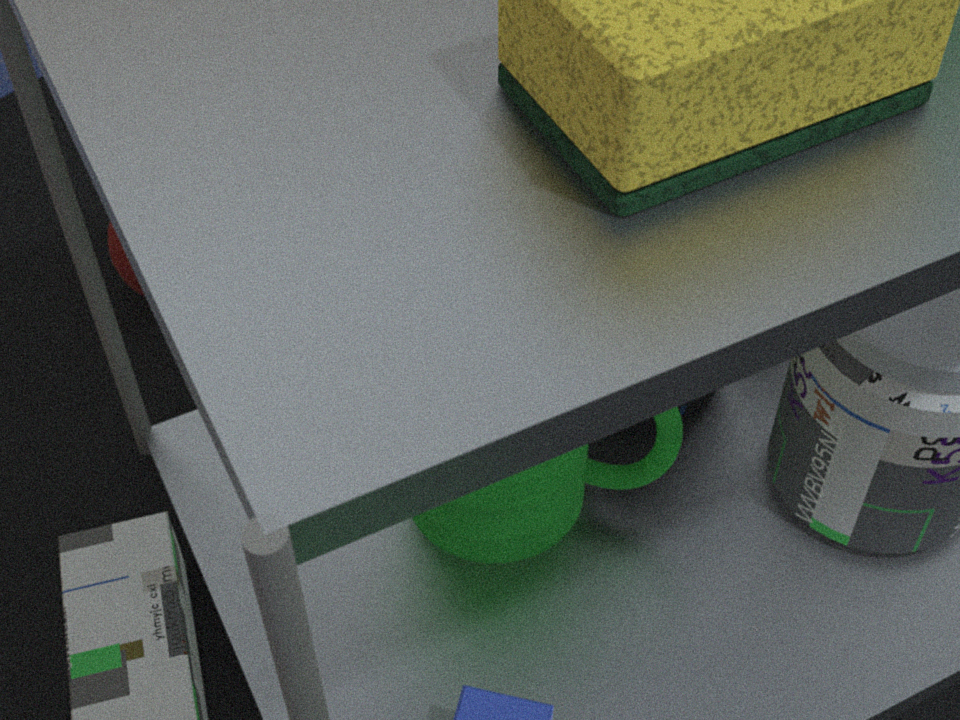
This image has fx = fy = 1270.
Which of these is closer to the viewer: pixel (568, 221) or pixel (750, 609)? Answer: Pixel (568, 221)
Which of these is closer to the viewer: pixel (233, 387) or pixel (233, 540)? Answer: Pixel (233, 387)
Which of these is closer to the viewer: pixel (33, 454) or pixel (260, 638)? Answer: Pixel (260, 638)
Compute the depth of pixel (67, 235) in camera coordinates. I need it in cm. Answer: About 48.1 centimetres
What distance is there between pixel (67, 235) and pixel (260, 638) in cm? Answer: About 17.4 centimetres
